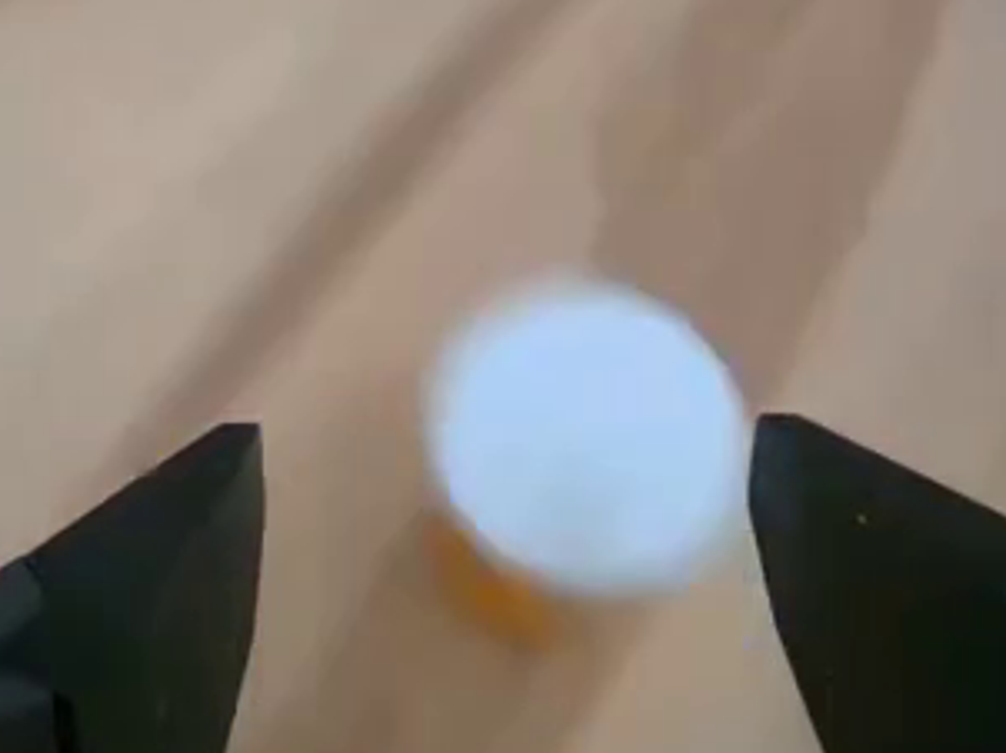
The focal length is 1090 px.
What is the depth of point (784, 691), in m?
0.198
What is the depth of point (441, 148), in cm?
25.3
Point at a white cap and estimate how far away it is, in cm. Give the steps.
Pixel: (587, 411)
Edge pixels: (587, 281), (587, 594)
Span in pixels = 594 − 281 = 313 px
Physical span ≈ 4.6 cm
Distance from the camera = focal length × physical span ÷ span in pixels = 1090 × 4.6 ÷ 313 = 16.0 cm
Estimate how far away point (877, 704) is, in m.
0.081
